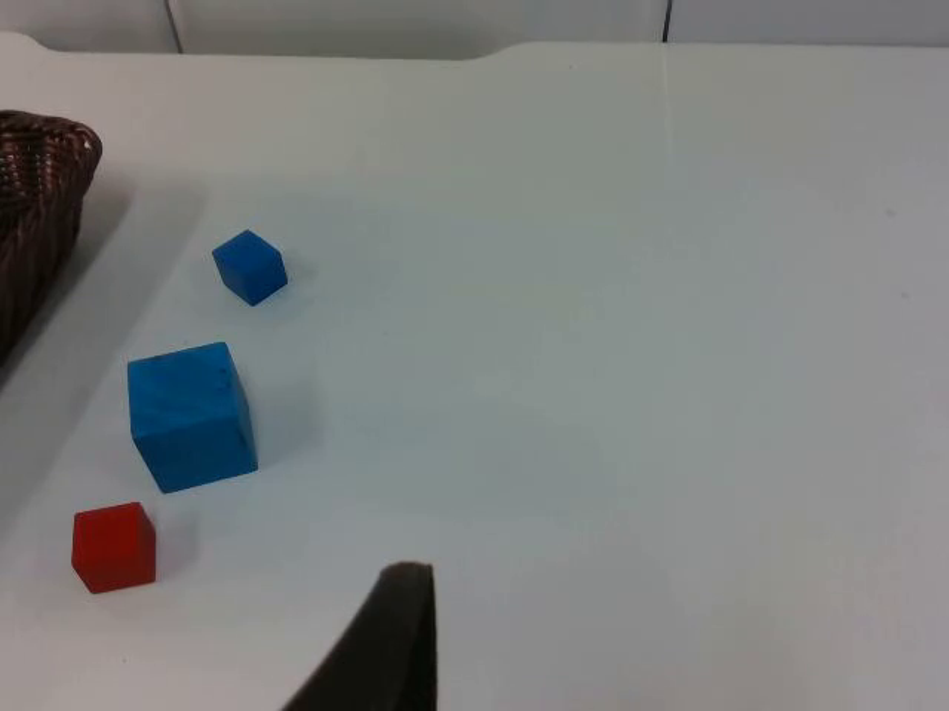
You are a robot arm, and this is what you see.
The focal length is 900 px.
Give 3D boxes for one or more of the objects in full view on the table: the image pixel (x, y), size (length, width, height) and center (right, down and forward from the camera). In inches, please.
1. red cube: [113, 547]; [1.3, 1.1, 1.1]; [-6.5, 3.6, 16.6] in
2. blue cube: [190, 419]; [2.0, 2.0, 2.0]; [-5.5, 1.3, 18.0] in
3. blue cube: [248, 265]; [1.2, 1.1, 1.2]; [-5.3, -2.0, 21.5] in

